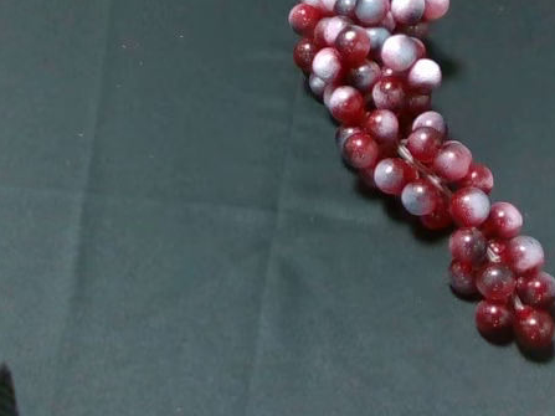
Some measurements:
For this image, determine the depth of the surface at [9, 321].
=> It's 37.6 cm away.
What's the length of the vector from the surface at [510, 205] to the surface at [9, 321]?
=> I'd say 26.0 cm.
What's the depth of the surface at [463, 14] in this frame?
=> Close to 50.9 cm.
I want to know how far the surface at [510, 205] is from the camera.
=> 39.2 cm from the camera.
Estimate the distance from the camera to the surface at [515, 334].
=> Depth: 37.8 cm.
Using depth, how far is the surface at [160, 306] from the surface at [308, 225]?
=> Straight line: 9.1 cm.
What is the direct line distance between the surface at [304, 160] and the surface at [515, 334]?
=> Somewhere around 15.0 cm.
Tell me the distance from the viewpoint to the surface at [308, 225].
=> The surface at [308, 225] sits about 41.4 cm away.
